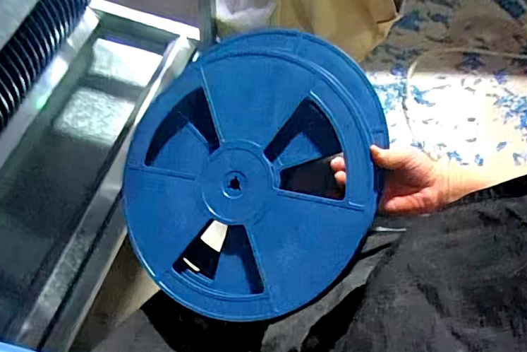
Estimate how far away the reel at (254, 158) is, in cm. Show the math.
Endpoints: (258, 30), (258, 322)
Physical span ≈ 35.4 cm
Apparent span = 322 - 30 = 292 px
Focal length ≈ 460 px
Depth = focal length · physical span / apparent span = 460 · 35.4 / 292 = 55.8 cm
